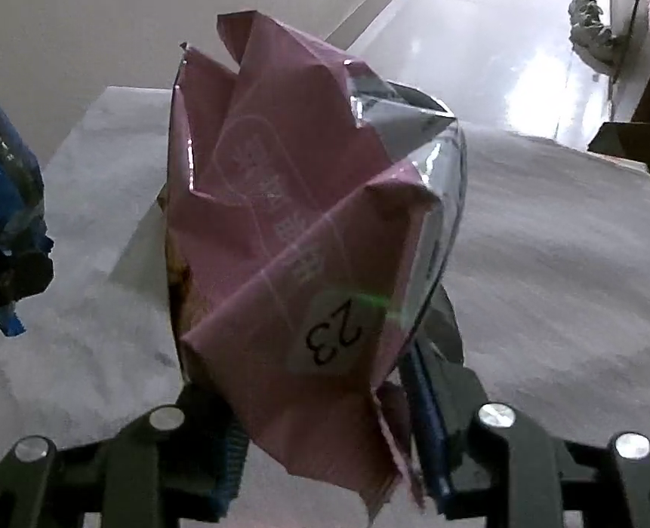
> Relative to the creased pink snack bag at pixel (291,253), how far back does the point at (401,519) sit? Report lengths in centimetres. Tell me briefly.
Close to 13.4 centimeters.
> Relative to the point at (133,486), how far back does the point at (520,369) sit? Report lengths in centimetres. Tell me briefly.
Close to 19.5 centimeters.
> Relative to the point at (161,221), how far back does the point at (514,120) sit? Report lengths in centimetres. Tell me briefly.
Close to 65.2 centimeters.
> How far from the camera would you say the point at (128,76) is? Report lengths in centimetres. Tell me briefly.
It's about 59.5 centimeters away.
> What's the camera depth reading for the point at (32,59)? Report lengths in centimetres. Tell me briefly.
Around 43.8 centimeters.
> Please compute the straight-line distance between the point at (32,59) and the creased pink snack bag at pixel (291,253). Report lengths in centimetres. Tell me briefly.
Roughly 54.6 centimeters in a straight line.
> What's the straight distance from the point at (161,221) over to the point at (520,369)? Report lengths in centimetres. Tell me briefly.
approx 27.1 centimeters
